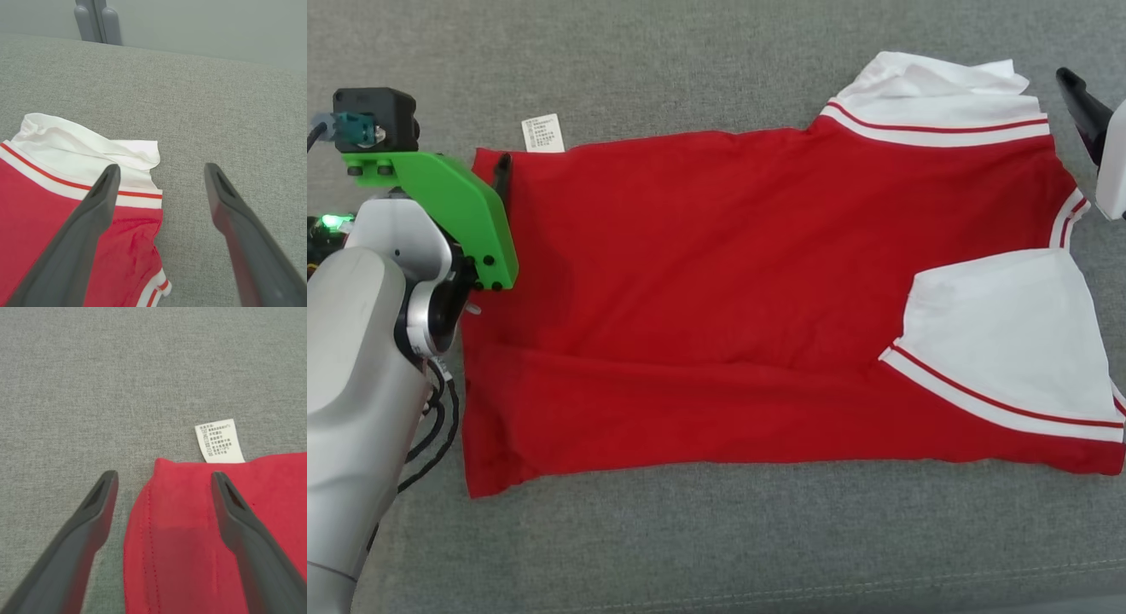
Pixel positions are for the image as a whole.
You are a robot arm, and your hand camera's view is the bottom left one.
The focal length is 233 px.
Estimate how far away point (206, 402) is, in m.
0.158
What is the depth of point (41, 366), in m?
0.166
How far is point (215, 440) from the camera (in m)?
0.148
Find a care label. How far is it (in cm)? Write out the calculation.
Position in the image: (218, 440)
Opposite edges: (199, 449), (237, 438)
Size in the image = √((237 − 199)² + (449 − 438)²) = 40 px
Real size ≈ 2.6 cm
Depth = focal length × real size / size in the image = 233 × 2.6 / 40 = 15.1 cm
